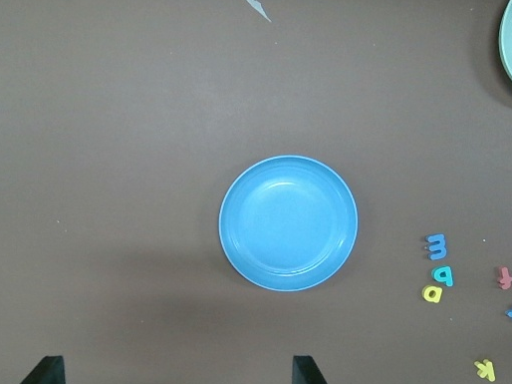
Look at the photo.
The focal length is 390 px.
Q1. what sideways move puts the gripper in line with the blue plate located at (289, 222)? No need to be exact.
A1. Just about 0.13 metres to the right.

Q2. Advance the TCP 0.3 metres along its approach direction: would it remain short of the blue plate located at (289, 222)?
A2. Yes

